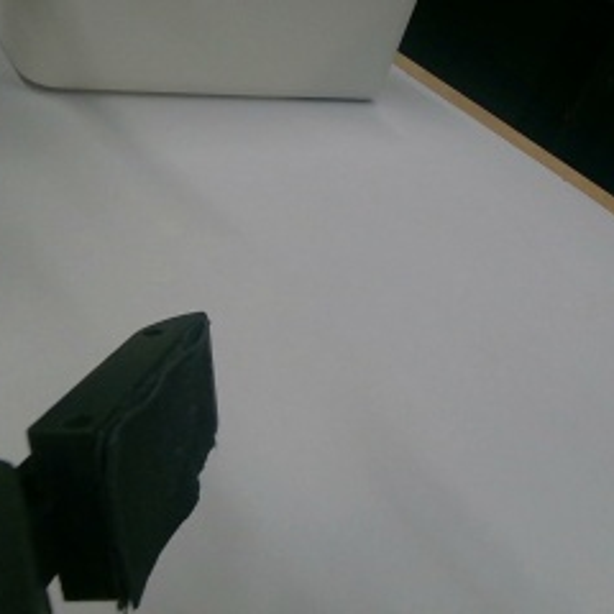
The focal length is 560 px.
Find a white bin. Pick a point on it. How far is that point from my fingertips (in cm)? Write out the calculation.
Where the fingertips would meet: pixel (423, 349), depth ≈ 11.2 cm
White bin: pixel (198, 44), depth ≈ 34.4 cm
Ahead = object depth - fingertip depth = 34.4 - 11.2 = 23.2 cm
Right of the fingertips ≈ -12.1 cm
Down from the fingertips ≈ -17.3 cm
Total distance = √(ahead² + right² + down²) = √(23.2² + (-12.1)² + (-17.3)²) = 31.4 cm
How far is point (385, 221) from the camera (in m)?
0.331
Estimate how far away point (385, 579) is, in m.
0.171
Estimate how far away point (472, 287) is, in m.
0.309
